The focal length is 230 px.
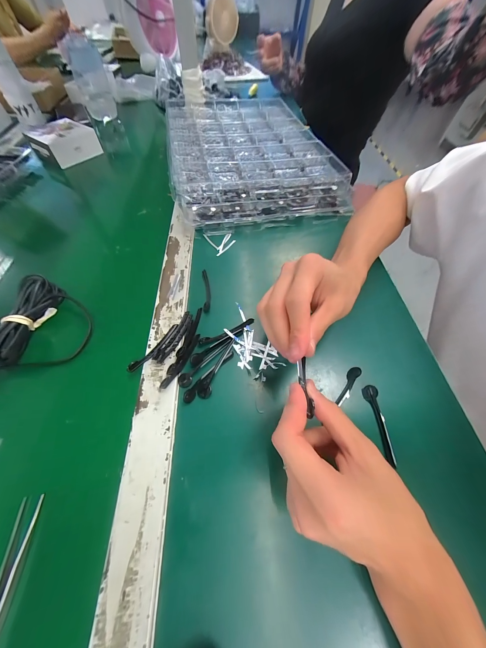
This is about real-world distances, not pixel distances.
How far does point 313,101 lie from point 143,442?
42.87 inches

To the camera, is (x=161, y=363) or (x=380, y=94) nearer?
(x=161, y=363)

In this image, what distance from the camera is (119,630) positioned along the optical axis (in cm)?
15.1

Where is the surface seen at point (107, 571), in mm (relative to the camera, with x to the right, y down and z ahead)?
(-100, 183, 166)

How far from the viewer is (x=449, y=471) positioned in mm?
281

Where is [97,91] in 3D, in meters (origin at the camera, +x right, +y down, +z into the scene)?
(-0.428, -0.685, 0.663)

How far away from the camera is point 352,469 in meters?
0.141

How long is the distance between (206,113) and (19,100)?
19.44 inches

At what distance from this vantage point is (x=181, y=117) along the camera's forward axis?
544 millimetres

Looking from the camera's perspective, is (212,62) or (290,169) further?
(212,62)

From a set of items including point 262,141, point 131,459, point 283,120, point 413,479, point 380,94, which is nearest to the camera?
point 131,459

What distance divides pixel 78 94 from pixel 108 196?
0.393 meters

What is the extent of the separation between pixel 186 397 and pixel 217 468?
0.230ft

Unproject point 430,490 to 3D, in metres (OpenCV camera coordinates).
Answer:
(0.230, 0.205, 0.277)

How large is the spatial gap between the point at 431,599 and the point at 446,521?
180 millimetres

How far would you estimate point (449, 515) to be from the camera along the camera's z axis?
0.852 feet

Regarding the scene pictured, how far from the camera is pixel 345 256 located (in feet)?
0.905

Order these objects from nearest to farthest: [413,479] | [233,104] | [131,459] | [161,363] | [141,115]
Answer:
[131,459] < [161,363] < [413,479] < [233,104] < [141,115]

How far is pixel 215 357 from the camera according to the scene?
25.7 cm

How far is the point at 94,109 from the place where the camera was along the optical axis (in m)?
0.647

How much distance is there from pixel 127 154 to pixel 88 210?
284mm

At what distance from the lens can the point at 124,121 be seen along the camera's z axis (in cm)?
81.4

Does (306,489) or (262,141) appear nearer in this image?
(306,489)
